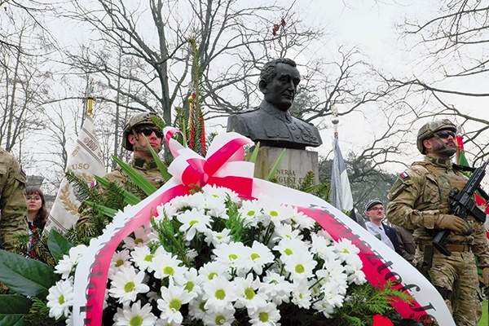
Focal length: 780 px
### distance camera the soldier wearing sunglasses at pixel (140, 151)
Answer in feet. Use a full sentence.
Relative to the camera, the soldier wearing sunglasses at pixel (140, 151) sits at a depth of 16.0 ft.

